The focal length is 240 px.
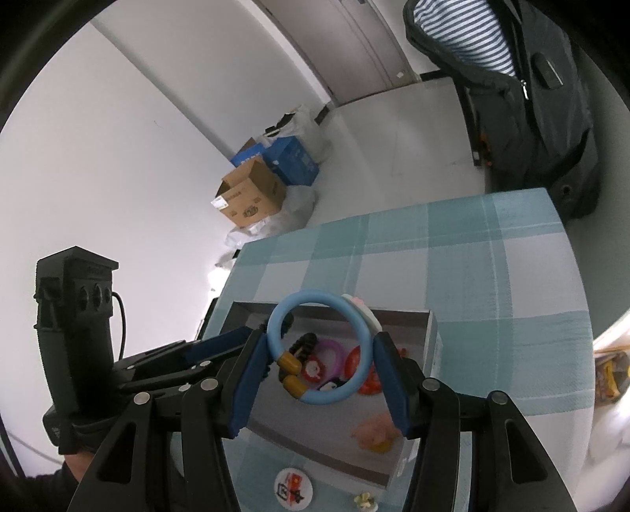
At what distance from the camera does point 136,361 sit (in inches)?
5.40

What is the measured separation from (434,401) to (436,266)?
154 mm

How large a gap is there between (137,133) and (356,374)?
1.205m

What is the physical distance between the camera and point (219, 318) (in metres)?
0.325

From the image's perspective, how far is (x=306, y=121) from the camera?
4.007 ft

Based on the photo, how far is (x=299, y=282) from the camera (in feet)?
0.918

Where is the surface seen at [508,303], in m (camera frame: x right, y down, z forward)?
(0.140, 0.022, 0.142)

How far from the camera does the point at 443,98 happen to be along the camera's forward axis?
114.7 centimetres

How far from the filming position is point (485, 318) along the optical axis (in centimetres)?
14.9

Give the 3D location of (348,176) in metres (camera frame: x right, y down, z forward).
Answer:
(0.131, -0.484, 1.138)

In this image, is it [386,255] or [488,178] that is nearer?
[386,255]

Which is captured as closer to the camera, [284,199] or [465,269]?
[465,269]

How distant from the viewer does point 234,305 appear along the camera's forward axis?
22.0 cm

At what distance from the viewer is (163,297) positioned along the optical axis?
0.871 meters

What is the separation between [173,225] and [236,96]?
3.022 ft

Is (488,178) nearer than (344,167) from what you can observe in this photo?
Yes

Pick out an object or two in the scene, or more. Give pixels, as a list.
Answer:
- small penguin charm (329,387)
- light blue ring bracelet (321,347)

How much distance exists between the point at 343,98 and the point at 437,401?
2.478 m
